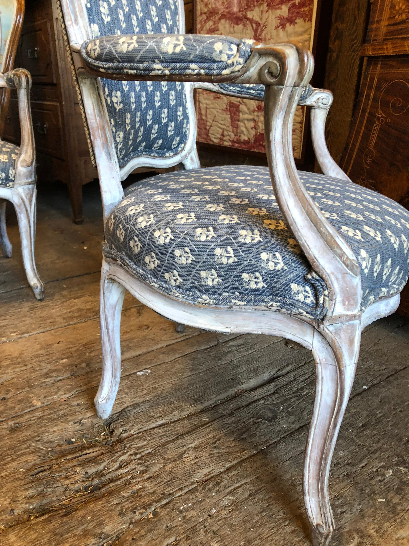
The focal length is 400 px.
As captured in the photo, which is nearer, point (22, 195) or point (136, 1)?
point (136, 1)

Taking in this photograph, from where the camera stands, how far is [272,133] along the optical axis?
497 mm

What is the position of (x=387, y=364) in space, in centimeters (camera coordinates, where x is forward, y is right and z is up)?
(116, 53, -26)

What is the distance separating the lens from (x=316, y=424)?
0.59 meters

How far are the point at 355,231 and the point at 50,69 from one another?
2162 millimetres

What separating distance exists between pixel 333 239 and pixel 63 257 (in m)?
1.60

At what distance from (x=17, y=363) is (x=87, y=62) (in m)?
0.86

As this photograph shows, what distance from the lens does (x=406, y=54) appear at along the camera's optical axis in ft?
3.62

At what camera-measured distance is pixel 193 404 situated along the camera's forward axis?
100cm

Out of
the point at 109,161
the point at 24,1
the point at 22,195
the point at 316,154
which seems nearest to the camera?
the point at 109,161

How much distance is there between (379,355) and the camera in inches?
47.3

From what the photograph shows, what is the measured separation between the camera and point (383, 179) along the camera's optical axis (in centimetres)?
123

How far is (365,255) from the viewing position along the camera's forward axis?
0.53m

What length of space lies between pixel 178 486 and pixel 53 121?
209 centimetres

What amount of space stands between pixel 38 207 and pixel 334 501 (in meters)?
2.44

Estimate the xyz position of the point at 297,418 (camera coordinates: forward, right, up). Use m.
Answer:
(0.96, 0.22, -0.35)

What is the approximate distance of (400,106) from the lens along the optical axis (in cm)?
114

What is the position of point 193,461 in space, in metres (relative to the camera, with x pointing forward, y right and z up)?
(0.84, -0.02, -0.40)

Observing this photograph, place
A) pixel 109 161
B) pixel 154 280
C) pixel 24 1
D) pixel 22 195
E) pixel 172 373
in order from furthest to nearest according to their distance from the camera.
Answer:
pixel 24 1 → pixel 22 195 → pixel 172 373 → pixel 109 161 → pixel 154 280

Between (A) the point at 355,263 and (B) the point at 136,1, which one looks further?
(B) the point at 136,1

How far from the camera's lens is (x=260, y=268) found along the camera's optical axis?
51cm

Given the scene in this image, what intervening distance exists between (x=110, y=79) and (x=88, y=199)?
2.34 m

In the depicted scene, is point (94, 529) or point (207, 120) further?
point (207, 120)
